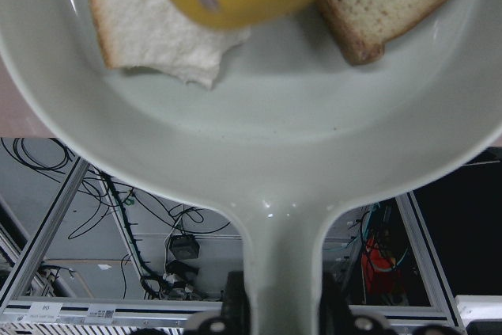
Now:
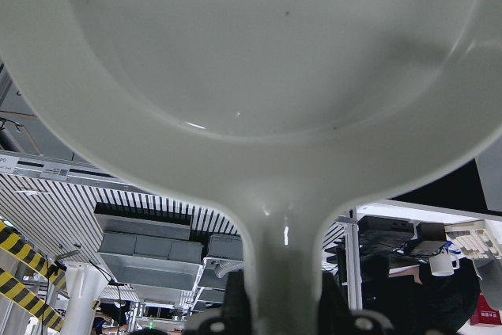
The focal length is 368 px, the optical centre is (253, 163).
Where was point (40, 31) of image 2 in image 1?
out of view
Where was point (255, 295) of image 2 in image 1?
moved
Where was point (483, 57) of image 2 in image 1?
out of view
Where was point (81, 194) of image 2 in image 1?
out of view
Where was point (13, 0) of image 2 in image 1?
out of view
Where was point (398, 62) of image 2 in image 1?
out of view
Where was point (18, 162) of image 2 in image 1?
[61, 309]
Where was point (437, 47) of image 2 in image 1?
out of view
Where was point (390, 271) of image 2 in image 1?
out of view
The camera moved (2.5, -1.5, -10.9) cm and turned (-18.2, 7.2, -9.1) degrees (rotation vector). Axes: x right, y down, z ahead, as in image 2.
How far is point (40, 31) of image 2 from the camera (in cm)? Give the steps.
Match in image 1: out of view, so can't triangulate
Depth by eye ≈ 15.1 cm
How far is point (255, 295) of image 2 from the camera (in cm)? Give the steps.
Match in image 1: it moved, so can't triangulate
Depth by eye ≈ 12.9 cm
